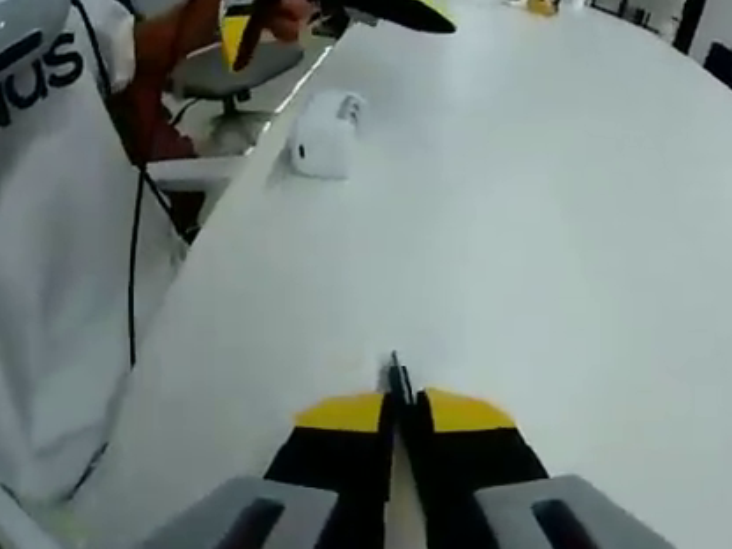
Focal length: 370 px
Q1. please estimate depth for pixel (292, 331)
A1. 14.9 centimetres

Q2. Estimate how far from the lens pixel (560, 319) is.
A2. 15.4 centimetres

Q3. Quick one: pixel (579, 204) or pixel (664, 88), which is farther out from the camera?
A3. pixel (664, 88)

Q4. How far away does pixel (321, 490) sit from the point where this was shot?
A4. 6.4 centimetres

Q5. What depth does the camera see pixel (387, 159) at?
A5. 22.6 centimetres

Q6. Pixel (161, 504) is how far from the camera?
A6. 9.9 centimetres

